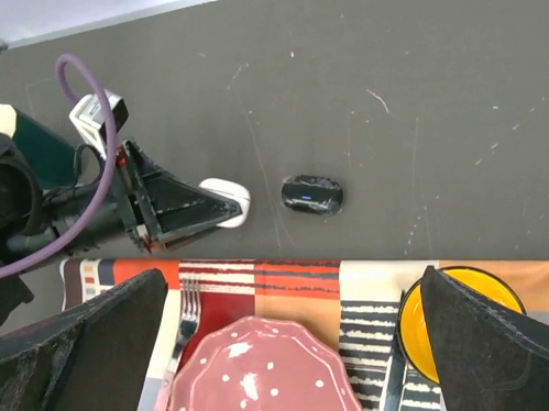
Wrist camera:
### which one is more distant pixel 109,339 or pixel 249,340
pixel 249,340

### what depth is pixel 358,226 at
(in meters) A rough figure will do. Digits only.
0.44

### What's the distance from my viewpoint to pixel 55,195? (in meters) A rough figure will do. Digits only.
0.39

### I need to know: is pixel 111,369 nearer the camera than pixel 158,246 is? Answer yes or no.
yes

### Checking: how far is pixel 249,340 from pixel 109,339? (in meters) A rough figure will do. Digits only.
0.34

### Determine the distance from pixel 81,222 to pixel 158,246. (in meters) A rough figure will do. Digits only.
0.07

